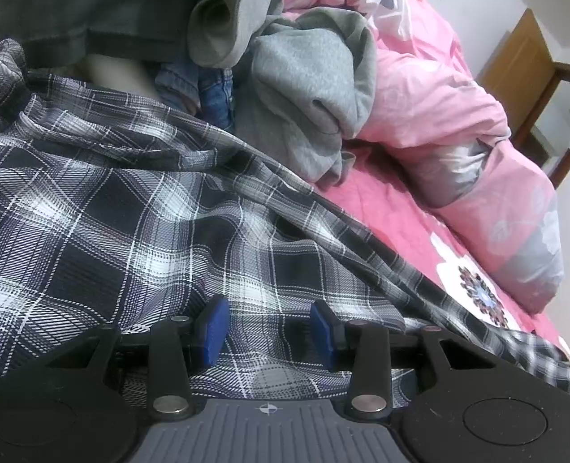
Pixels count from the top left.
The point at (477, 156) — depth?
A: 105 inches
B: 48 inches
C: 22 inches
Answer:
C
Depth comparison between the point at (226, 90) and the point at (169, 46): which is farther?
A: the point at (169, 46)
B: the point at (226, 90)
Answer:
B
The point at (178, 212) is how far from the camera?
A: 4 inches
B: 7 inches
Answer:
B
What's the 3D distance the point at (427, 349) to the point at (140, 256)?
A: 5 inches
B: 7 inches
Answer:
A
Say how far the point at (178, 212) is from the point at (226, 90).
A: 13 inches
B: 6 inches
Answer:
B
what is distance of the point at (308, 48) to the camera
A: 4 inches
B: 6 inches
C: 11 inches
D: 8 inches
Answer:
C
